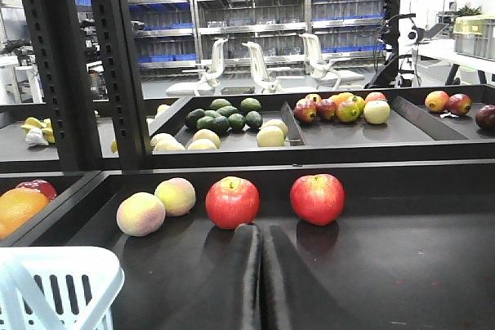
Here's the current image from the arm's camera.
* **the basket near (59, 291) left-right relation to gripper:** left
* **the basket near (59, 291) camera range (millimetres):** 410
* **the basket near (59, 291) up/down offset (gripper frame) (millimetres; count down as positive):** +205
